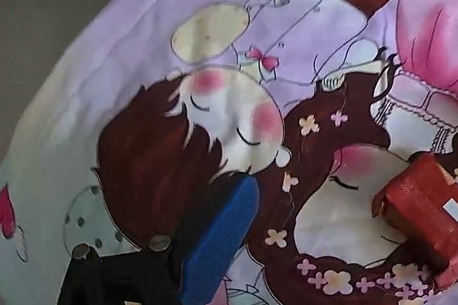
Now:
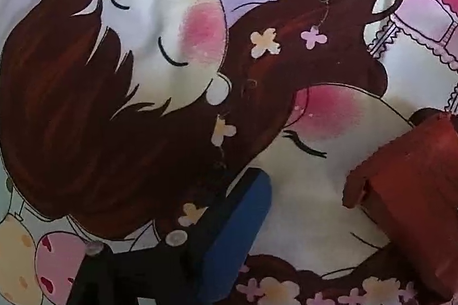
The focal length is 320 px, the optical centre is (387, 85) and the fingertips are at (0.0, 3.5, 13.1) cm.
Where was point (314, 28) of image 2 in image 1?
[338, 111]
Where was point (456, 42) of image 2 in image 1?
[433, 105]
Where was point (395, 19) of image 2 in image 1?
[389, 97]
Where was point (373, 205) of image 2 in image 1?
[391, 216]
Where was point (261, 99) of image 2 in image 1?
[312, 159]
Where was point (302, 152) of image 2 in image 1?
[343, 188]
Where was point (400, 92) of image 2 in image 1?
[399, 144]
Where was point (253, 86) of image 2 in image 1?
[306, 152]
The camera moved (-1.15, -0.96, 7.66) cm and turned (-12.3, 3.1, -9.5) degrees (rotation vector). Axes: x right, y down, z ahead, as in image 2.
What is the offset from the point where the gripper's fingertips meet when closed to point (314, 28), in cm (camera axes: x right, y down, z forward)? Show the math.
Match in image 1: (338, 111)
Lens distortion: small
Corrected for the turn = (338, 111) rotated by (12.3, -3.1, 9.5) degrees = (322, 32)
Disparity in x = 322 - 314 = 8 px, too small to triangulate
Depth ~ 13.3 cm
Right of the camera = (x - centre x) * depth / focal length = (314 - 387) * 13.3 / 320 = -3.0 cm
Down from the camera = (y - centre y) * depth / focal length = (28 - 85) * 13.3 / 320 = -2.4 cm
From the fingertips = (right, down, depth) - fingertips = (-3.0, -2.4, 13.3) - (0.0, 3.5, 13.1) = (-3.0, -5.9, 0.2) cm
Between the fingers? no
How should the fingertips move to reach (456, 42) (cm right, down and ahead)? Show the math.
Match in image 1: (433, 105)
Lens distortion: small
Corrected for the turn = (433, 105) rotated by (12.3, -3.1, 9.5) degrees = (418, 42)
Disparity in x = 418 - 456 = -38 px
Pixels from centre = 418 - 387 = 31 px
Depth = (focal length * move right - pixels from centre * move ahead) / disparity = (320 * (-1.15) - 31 * 7.66) / (-38) = (-368 - 237.46) / (-38) = -605.46 / (-38) = 15.9 cm
Right of the camera = (x - centre x) * depth / focal length = (456 - 387) * 15.9 / 320 = 3.4 cm
Down from the camera = (y - centre y) * depth / focal length = (42 - 85) * 15.9 / 320 = -2.1 cm
From the fingertips = (right, down, depth) - fingertips = (3.4, -2.1, 15.9) - (0.0, 3.5, 13.1) = (3.4, -5.6, 2.8) cm
Between the fingers? no
